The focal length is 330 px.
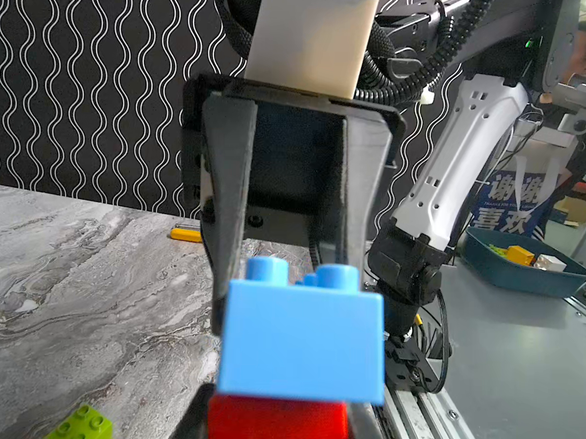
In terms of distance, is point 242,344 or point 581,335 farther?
point 581,335

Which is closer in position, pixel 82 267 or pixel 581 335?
pixel 82 267

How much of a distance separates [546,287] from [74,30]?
1.060 metres

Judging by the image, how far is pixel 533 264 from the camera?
78.6 cm

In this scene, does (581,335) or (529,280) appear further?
(529,280)

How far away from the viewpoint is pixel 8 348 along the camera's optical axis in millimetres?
320

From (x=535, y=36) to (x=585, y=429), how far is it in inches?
17.54

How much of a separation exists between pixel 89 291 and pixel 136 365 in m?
0.139

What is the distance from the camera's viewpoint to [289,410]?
6.8 cm

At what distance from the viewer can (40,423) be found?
0.269 meters

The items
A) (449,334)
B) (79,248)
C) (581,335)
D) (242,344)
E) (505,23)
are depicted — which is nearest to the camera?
(242,344)

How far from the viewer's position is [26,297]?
1.257ft

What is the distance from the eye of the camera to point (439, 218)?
41.5 cm

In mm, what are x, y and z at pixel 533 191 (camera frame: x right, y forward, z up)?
(601, 848, 65)

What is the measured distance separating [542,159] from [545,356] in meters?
0.475

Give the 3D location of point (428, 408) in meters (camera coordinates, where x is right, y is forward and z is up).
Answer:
(0.157, 0.390, -0.207)

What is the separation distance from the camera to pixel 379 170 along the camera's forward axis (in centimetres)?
12.9

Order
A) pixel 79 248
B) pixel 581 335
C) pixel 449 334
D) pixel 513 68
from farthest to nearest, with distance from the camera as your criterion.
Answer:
pixel 581 335 > pixel 449 334 > pixel 79 248 > pixel 513 68

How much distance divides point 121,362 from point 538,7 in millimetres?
547

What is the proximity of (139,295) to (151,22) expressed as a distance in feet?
1.478

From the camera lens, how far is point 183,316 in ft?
1.390

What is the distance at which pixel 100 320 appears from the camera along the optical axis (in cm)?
38.3

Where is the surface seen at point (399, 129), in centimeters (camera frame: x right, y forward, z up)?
(5.1, 16.3, 4.1)
